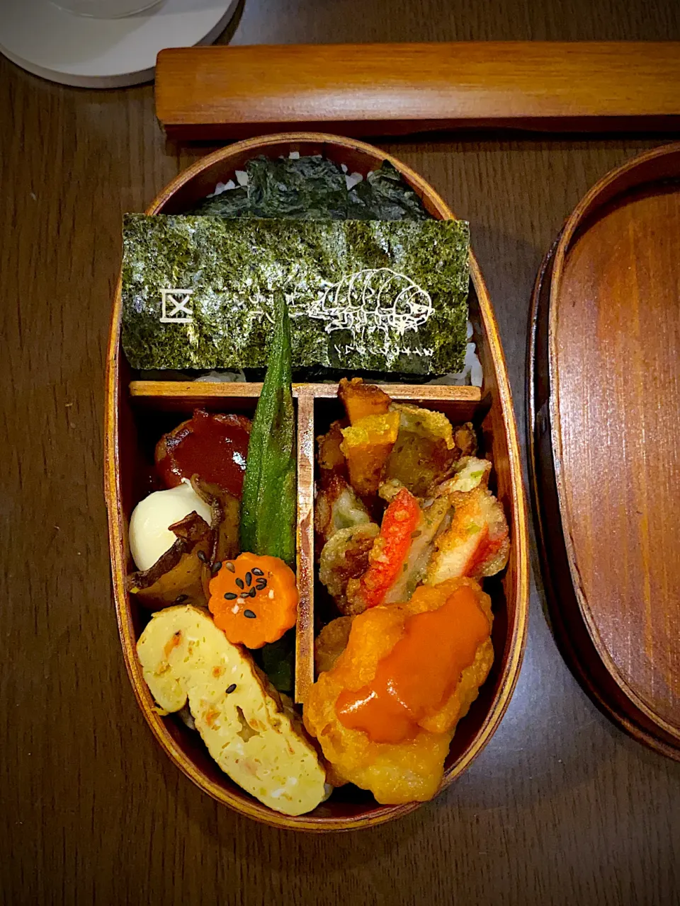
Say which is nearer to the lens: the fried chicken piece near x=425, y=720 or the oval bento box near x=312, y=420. fried chicken piece
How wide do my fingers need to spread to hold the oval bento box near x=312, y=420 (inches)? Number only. 4.6
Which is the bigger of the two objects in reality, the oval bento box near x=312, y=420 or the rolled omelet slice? oval bento box
